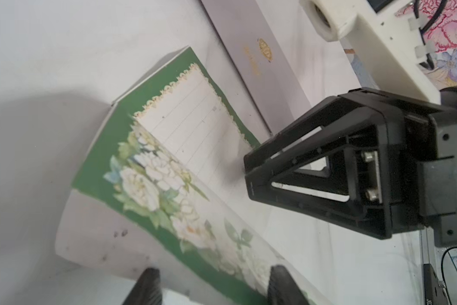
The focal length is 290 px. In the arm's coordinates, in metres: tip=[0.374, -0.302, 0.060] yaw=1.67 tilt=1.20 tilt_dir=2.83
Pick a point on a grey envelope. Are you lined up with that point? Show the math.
Grey envelope: at (236, 33)
Where the gripper would land if it went straight down: (137, 290)
Offset right in the picture ≈ 0.069 m
Offset up in the picture ≈ 0.195 m
Picture right, in the arm's axes = (cos(yaw), sin(yaw)) = (cos(1.67), sin(1.67)) = (-0.099, 0.995)
Picture up, in the arm's axes = (-sin(yaw), cos(yaw)) = (-0.995, -0.099)
Move = offset right · picture right + offset up · picture up = 0.069 · (-0.099, 0.995) + 0.195 · (-0.995, -0.099) = (-0.201, 0.049) m
Target = tip + move = (0.374, -0.302) + (-0.201, 0.049) = (0.173, -0.253) m
Distance to move = √((-0.201)² + 0.049²) = 0.207 m
Lined up (within 0.02 m)? 0.207 ≥ 0.02, so no
